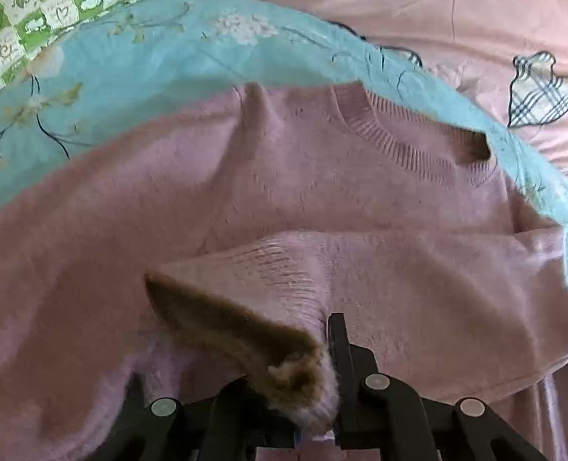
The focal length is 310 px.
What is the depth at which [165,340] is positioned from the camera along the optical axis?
110 millimetres

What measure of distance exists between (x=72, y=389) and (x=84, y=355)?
0.053 feet

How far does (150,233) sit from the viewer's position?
0.480ft

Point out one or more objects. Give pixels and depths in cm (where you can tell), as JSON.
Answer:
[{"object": "ribbed neckline", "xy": [414, 146], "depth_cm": 27.0}, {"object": "pink knit sweater", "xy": [304, 186], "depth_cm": 19.8}, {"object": "bunched sleeve cuff", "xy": [274, 356]}, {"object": "turquoise floral sheet", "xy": [89, 56], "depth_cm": 21.6}]

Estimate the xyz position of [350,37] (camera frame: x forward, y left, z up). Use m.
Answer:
(0.355, -0.083, 0.266)

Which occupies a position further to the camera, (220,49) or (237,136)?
(220,49)

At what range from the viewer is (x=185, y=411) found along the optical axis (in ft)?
0.23

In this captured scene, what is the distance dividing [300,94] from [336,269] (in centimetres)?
16.5

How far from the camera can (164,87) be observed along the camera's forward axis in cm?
22.9

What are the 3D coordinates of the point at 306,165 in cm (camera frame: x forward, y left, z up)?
(20.8, -1.5, 4.5)

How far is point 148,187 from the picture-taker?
15.8cm

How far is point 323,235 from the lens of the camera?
175mm

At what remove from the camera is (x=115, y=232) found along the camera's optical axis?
13.9 cm

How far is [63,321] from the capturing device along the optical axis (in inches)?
4.29

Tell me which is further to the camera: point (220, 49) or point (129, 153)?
point (220, 49)

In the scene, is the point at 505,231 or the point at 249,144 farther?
the point at 505,231

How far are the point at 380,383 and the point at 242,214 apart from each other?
0.397 ft

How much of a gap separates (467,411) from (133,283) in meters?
0.13
